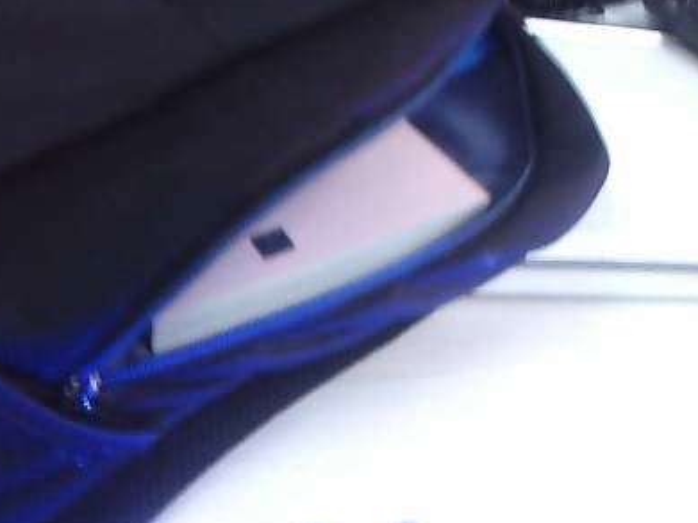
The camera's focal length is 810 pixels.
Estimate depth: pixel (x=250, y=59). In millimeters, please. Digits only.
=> 292
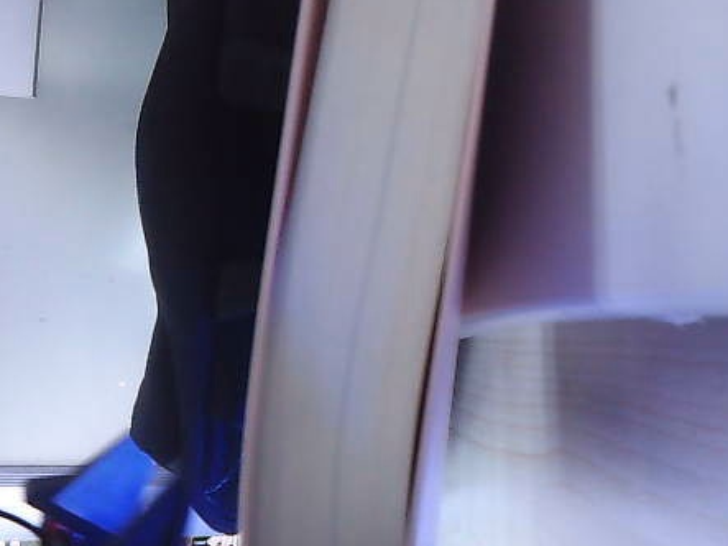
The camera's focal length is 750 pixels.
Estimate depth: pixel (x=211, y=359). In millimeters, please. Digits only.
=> 296
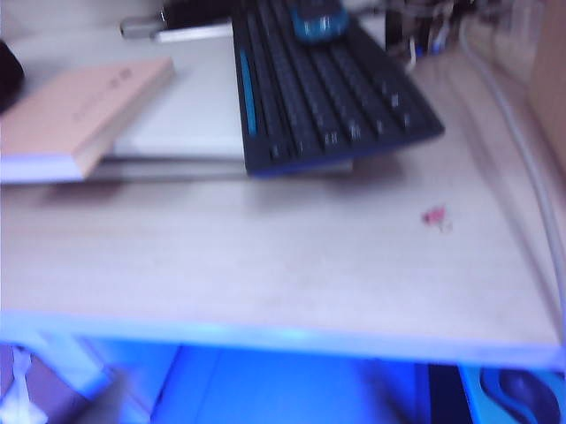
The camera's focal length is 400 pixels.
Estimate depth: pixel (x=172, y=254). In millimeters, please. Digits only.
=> 339
